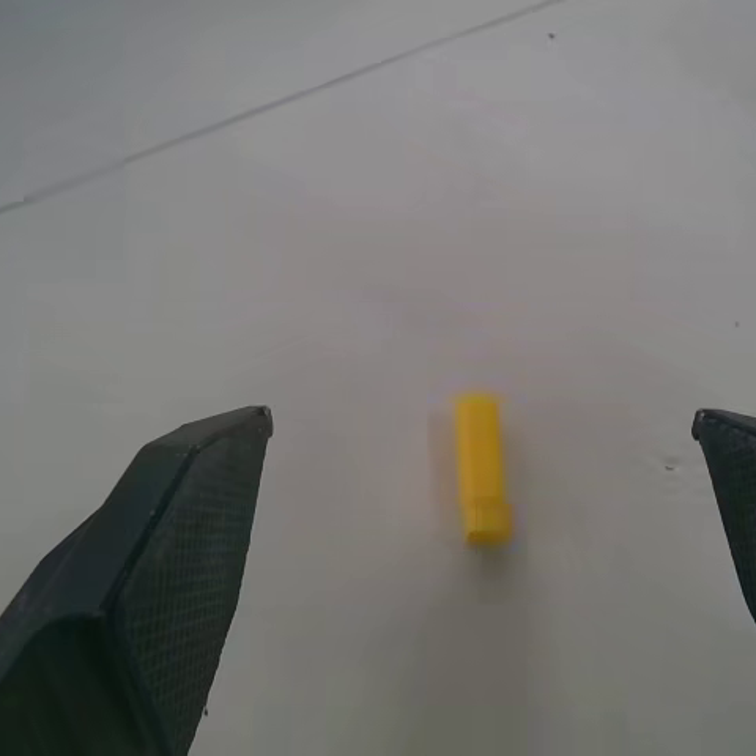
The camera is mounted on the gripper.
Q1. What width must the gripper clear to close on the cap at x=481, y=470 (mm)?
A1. 10 mm

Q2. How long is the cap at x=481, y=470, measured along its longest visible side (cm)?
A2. I'd say 3.4 cm.

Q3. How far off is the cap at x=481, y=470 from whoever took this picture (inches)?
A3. Roughly 5.3 in from the viewpoint.

